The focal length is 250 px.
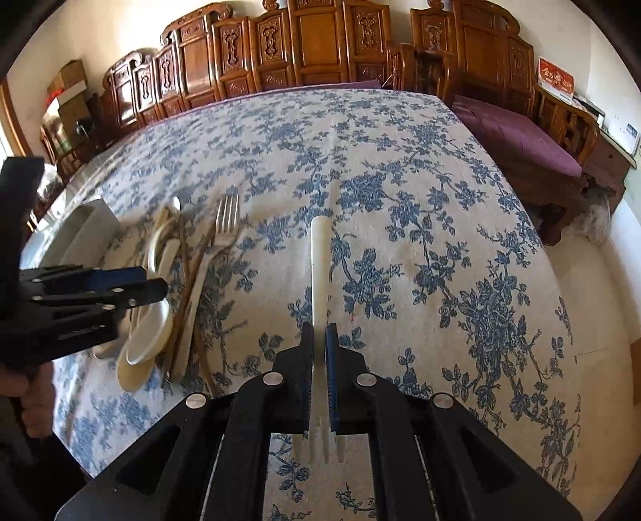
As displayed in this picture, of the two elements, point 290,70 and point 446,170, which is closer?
point 446,170

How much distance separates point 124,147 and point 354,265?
2.831 ft

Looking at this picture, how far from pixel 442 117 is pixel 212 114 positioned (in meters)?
0.54

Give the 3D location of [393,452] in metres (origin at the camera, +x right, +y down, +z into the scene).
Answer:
(0.018, 0.045, 0.047)

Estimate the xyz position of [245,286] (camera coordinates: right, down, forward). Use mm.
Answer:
(-57, 12, 187)

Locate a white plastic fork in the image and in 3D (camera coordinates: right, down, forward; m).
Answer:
[321,261], at (0.001, -0.006, 0.142)

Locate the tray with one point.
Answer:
(84, 233)

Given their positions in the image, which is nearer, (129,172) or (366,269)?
(366,269)

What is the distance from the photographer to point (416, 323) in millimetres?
155

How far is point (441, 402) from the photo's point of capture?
2.48 inches

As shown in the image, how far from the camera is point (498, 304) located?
0.15 meters

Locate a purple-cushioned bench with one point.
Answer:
(517, 132)

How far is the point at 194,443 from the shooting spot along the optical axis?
4.7 cm

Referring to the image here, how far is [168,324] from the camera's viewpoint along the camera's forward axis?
0.15m

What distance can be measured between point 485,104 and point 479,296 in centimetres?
114.1

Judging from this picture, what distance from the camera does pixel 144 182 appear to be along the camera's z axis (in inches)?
13.13

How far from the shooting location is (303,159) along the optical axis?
0.29 meters

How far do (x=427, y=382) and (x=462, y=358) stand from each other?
0.03 m

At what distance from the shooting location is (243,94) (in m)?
1.05

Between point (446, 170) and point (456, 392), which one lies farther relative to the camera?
point (446, 170)
